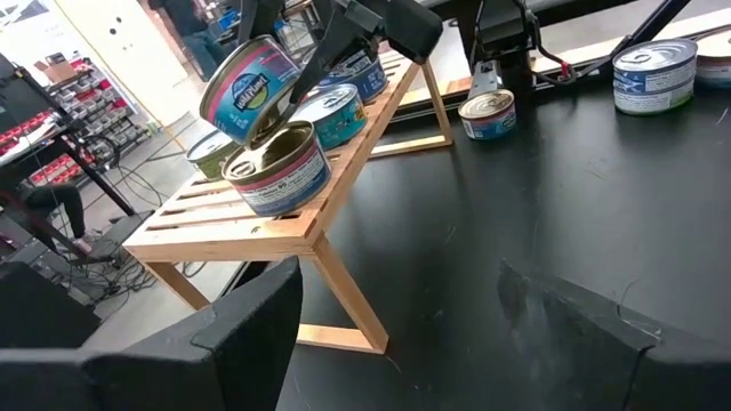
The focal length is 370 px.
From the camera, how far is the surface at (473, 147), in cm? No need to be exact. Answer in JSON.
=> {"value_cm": 58}
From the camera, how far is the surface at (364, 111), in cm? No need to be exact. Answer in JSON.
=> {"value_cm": 41}
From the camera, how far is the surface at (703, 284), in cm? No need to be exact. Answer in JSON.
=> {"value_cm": 29}
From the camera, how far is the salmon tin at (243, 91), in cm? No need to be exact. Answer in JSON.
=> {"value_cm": 26}
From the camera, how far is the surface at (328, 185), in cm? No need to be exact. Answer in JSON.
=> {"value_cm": 31}
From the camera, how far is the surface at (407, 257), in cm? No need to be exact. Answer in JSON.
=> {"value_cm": 45}
